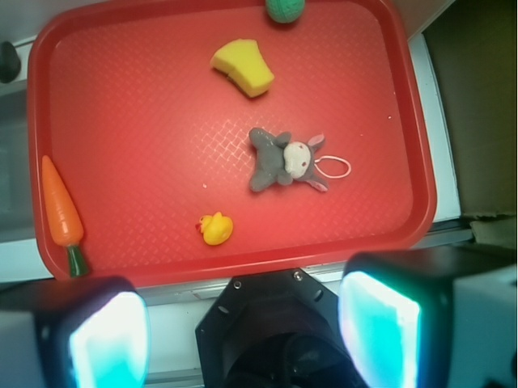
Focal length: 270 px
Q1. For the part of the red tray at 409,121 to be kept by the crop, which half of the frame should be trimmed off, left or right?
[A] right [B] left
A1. [B]

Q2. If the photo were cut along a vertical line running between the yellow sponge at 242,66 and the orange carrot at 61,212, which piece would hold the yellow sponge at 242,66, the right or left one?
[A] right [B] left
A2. [A]

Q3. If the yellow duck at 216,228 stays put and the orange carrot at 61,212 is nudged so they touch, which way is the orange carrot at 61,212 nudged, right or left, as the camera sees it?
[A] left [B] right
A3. [B]

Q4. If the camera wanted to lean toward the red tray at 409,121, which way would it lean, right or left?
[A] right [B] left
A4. [A]

